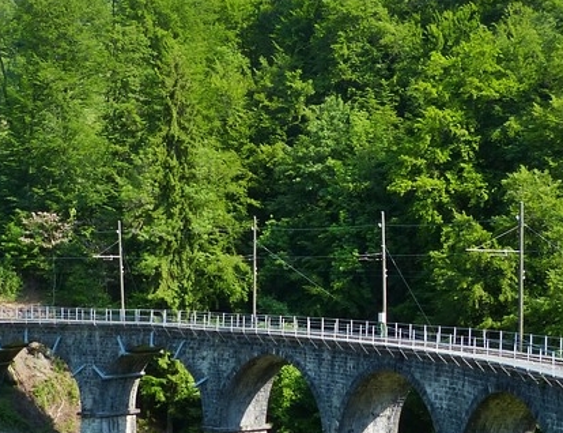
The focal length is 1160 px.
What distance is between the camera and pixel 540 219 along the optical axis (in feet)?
117

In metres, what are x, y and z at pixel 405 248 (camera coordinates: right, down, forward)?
(4.66, 1.19, 43.20)

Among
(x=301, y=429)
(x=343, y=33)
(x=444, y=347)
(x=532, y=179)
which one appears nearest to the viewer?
(x=444, y=347)

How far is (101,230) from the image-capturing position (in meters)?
51.7

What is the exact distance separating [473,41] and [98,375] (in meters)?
18.4

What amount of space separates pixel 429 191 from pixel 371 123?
8607 millimetres

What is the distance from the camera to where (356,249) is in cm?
4443

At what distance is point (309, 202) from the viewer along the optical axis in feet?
159

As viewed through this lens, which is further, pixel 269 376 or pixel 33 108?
pixel 33 108

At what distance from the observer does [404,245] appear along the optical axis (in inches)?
1705

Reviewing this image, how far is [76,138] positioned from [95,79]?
4.45 m

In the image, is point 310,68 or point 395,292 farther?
point 310,68

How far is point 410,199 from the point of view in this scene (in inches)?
1679

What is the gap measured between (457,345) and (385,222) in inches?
529

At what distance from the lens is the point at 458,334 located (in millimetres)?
36639

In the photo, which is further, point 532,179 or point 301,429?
point 301,429

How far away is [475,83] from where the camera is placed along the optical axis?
40986 millimetres

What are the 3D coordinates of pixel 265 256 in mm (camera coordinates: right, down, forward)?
(-639, 1691, 49079)

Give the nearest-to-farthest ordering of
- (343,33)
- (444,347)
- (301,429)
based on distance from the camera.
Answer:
(444,347) < (301,429) < (343,33)

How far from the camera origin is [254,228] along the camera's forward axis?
154 ft

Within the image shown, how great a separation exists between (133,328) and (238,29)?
89.1 feet

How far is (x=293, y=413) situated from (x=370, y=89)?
1581cm

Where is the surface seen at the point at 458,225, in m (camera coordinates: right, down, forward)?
(5.95, 0.29, 38.62)
